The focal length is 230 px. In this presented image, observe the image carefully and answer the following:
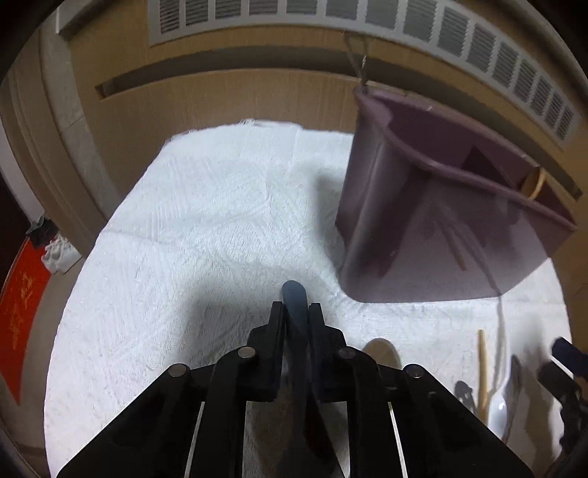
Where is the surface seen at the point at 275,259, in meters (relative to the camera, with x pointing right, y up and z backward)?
(-0.014, -0.008, -0.155)

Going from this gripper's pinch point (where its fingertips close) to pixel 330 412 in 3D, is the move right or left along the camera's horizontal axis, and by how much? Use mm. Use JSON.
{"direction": "right", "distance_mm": 20}

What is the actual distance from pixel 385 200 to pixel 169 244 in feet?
0.500

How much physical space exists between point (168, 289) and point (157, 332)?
31 mm

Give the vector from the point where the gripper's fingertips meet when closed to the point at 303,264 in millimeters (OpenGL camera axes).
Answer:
(6, 24, -24)

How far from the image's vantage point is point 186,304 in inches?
5.16

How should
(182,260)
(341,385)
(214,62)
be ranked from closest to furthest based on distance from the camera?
(341,385), (182,260), (214,62)

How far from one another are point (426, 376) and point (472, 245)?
0.066 metres

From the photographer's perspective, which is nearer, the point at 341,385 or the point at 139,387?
the point at 341,385

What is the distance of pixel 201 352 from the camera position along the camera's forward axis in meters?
0.115

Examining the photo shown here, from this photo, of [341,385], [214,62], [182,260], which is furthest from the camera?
[214,62]

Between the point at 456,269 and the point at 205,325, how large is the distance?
0.496 feet

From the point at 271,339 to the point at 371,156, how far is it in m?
0.089

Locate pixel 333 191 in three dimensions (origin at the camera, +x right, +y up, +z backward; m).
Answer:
(0.035, 0.051, -0.199)

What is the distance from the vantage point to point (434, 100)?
0.579 feet

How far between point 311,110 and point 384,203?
0.644 feet

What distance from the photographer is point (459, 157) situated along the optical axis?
0.120 meters

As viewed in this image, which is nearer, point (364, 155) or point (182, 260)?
point (364, 155)

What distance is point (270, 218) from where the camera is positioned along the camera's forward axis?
17.6 centimetres

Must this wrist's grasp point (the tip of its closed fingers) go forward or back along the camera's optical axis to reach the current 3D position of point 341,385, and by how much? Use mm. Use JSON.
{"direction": "back", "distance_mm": 65}

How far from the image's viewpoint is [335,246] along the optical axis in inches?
6.47

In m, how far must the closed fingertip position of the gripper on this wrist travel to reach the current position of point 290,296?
0.007

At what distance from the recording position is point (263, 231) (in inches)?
6.61

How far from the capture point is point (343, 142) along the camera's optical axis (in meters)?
0.233

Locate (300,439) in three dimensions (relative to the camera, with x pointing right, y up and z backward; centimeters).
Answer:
(0.3, -10.1, -8.8)

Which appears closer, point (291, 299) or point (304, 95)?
point (291, 299)

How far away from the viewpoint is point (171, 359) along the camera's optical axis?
0.110 m
